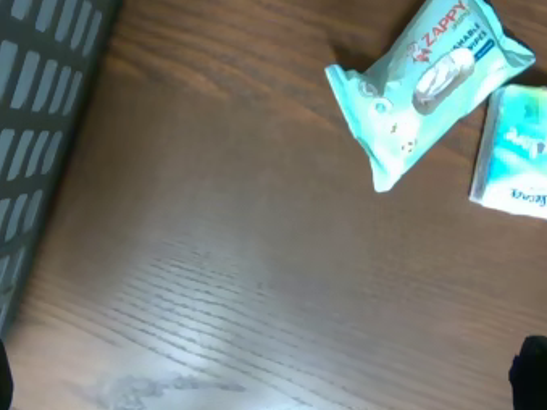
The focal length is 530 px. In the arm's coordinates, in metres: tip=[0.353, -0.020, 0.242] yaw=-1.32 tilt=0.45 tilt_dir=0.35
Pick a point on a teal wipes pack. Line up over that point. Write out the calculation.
Teal wipes pack: pixel (454, 58)
Spot straight below the gripper: (273, 230)
Offset right in the image ≈ 0.102 m
Offset up in the image ≈ 0.103 m
Image right, in the arm's axes = (cos(yaw), sin(yaw)) = (cos(-1.32), sin(-1.32)) = (0.248, -0.969)
Image up, in the arm's axes = (-sin(yaw), cos(yaw)) = (0.969, 0.248)
Move = offset right × image right + offset up × image up = 0.102 × (0.248, -0.969) + 0.103 × (0.969, 0.248) = (0.125, -0.073) m
Goal = tip + move = (0.353, -0.020) + (0.125, -0.073) = (0.478, -0.093) m
Length of the move = √(0.125² + (-0.073)²) = 0.145 m
Lined up already (within 0.02 m)? 0.145 ≥ 0.02, so no
